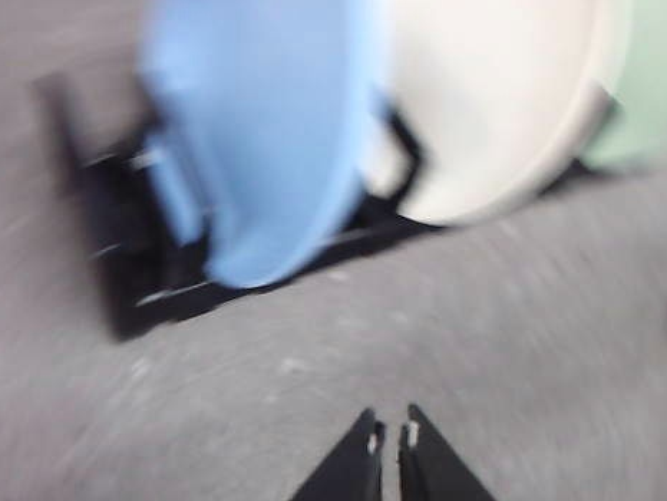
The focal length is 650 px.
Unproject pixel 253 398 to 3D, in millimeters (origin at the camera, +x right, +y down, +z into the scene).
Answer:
(-43, 79, 353)

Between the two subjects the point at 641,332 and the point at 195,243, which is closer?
the point at 195,243

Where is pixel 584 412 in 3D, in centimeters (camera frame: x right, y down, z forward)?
(14.5, 9.4, 36.3)

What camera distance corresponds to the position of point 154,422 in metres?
0.34

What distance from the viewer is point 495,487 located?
0.33 meters

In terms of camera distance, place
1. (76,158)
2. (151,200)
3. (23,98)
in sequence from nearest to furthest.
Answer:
1. (76,158)
2. (151,200)
3. (23,98)

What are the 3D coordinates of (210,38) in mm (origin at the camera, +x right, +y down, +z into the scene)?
(-72, -125, 399)

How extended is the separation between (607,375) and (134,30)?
0.42m

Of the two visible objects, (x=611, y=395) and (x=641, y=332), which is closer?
(x=611, y=395)

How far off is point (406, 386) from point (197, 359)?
0.12 m

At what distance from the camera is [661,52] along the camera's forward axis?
1.430ft

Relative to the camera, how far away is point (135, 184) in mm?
389

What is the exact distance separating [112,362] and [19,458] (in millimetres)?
61

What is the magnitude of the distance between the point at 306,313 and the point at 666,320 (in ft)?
0.77

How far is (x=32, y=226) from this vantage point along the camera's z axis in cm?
40.0

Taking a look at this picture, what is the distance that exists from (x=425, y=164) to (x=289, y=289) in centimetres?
11.0

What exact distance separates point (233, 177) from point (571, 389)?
0.23 m

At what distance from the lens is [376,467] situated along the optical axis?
0.10m

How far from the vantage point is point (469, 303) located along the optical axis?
40.1cm

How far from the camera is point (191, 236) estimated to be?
377 millimetres

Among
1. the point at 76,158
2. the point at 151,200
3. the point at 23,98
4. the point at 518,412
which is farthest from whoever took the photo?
the point at 23,98

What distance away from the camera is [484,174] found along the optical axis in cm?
38.3

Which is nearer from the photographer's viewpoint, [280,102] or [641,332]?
[280,102]
